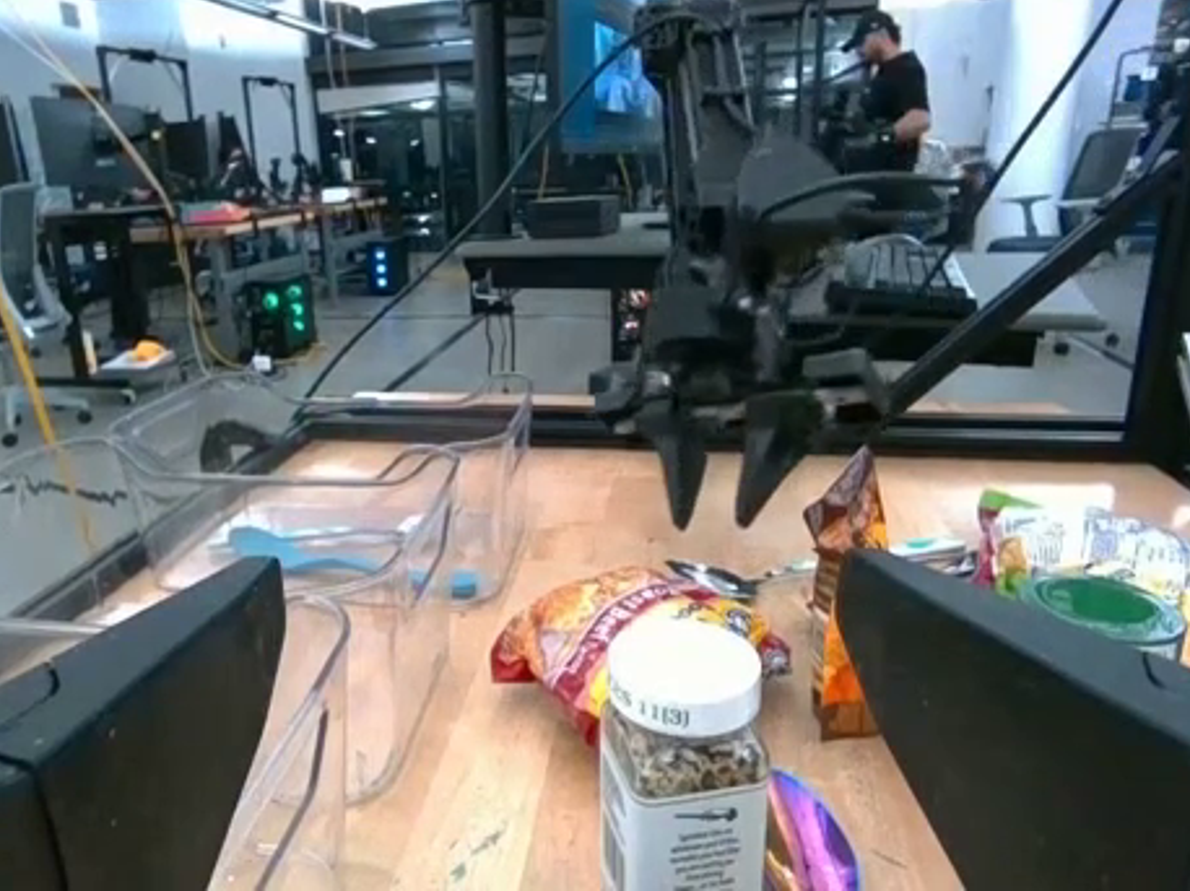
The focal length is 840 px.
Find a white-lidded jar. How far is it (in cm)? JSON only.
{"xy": [682, 759], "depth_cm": 24.0}
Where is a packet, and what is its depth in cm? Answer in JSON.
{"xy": [559, 632], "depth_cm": 41.0}
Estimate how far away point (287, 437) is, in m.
0.787
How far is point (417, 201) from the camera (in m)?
4.979
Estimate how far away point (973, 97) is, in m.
4.250
